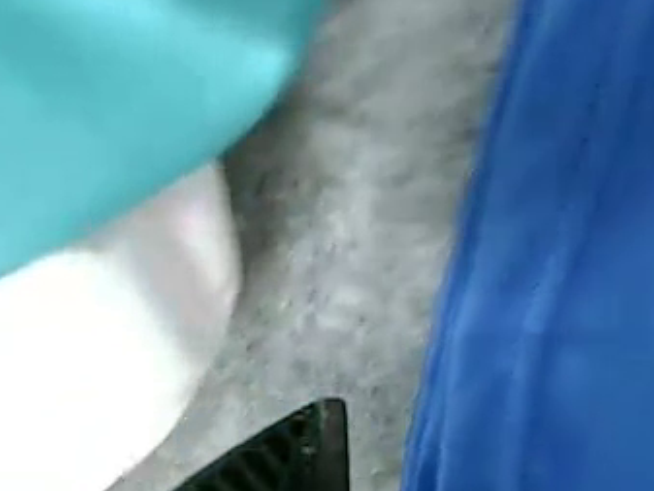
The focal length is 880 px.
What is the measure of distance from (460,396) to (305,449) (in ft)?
0.183

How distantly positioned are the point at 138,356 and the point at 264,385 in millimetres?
41

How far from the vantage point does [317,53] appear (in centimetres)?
13.4

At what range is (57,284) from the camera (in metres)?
0.125

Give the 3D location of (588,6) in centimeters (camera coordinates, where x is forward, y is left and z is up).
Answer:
(12.9, -3.8, 3.5)

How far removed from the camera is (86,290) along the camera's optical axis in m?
0.125

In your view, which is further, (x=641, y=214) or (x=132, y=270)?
(x=641, y=214)

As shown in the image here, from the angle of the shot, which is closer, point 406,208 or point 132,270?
point 132,270

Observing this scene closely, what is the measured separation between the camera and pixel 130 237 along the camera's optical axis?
12.4cm

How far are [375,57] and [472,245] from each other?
0.122 ft

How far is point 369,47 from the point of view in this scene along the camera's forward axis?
133 mm

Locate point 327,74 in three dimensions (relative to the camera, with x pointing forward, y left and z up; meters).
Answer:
(0.136, 0.000, 0.026)

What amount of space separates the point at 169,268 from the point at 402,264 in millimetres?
43

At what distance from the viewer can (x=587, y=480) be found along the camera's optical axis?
0.175 meters

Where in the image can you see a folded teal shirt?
(12, 24)

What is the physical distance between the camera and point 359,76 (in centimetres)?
13.6

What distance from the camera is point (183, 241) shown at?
130mm
